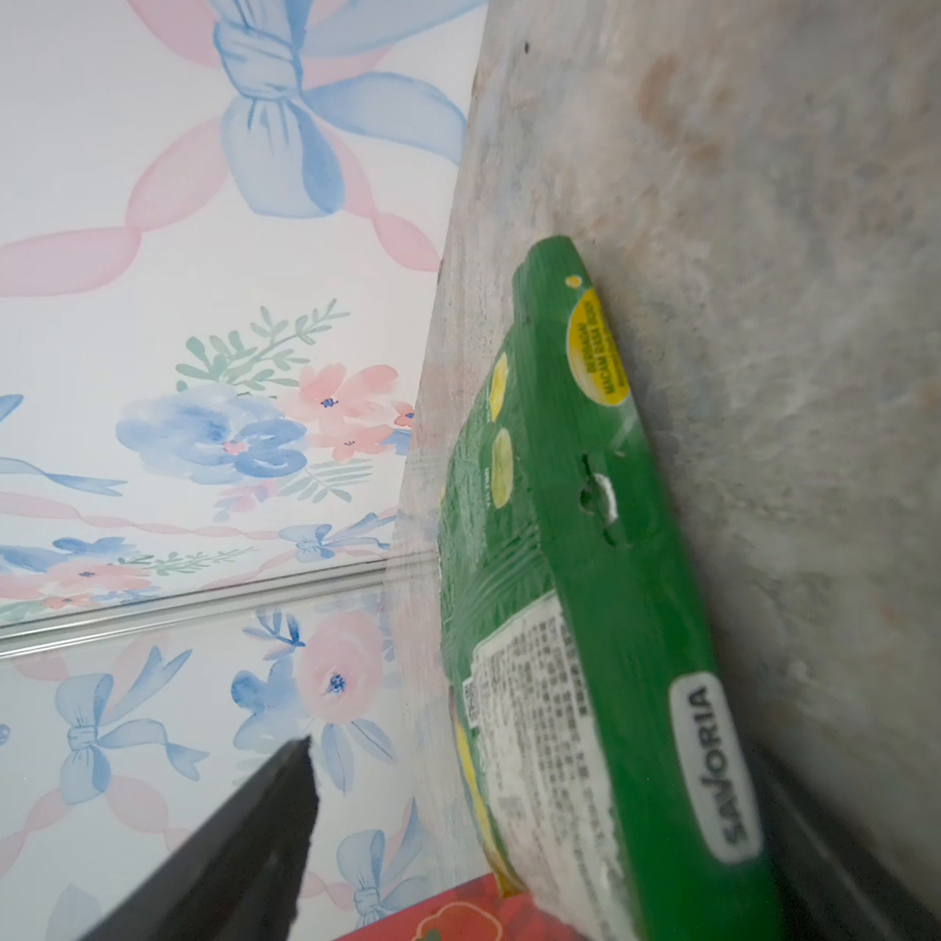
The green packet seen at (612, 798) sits 19 mm from the gripper's fingertips.
